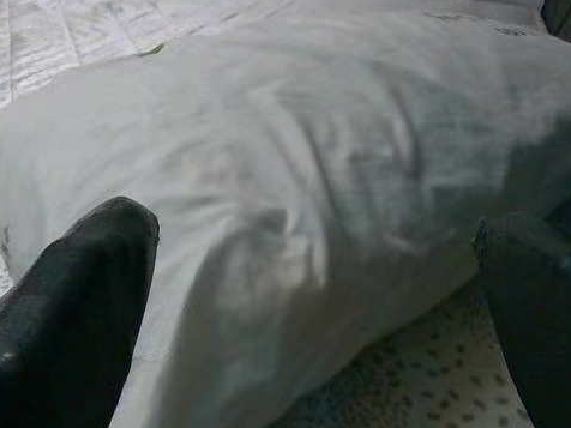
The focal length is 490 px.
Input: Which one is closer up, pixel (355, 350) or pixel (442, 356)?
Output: pixel (355, 350)
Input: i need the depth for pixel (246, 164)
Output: 26 cm
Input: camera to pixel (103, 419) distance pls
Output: 8 cm
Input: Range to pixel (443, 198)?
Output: 30 cm
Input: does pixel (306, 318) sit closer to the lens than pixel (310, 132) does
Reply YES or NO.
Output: YES
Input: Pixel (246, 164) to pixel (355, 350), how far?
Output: 12 cm
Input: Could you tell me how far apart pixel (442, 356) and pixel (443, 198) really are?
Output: 12 cm
